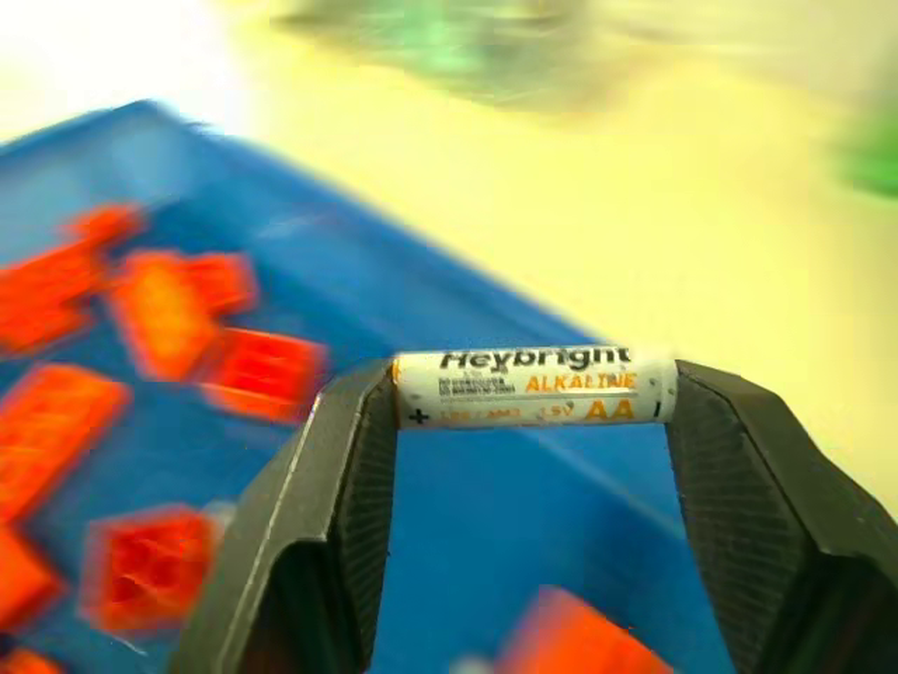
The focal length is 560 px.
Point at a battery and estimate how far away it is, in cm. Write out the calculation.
Pixel: (550, 385)
Opposite edges: (398, 390), (677, 382)
Size in pixels = √((677 − 398)² + (390 − 382)²) = 279 px
Actual size ≈ 4.5 cm
Depth = focal length × actual size / size in pixels = 560 × 4.5 / 279 = 9.0 cm
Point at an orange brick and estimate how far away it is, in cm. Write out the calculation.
Pixel: (163, 319)
Opposite edges: (123, 333), (197, 296)
Size in pixels = √((197 − 123)² + (333 − 296)²) = 83 px
Actual size ≈ 3.3 cm
Depth = focal length × actual size / size in pixels = 560 × 3.3 / 83 = 22.3 cm
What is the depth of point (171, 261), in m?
0.245
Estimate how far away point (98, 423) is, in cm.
20.1
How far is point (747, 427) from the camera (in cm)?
7.0
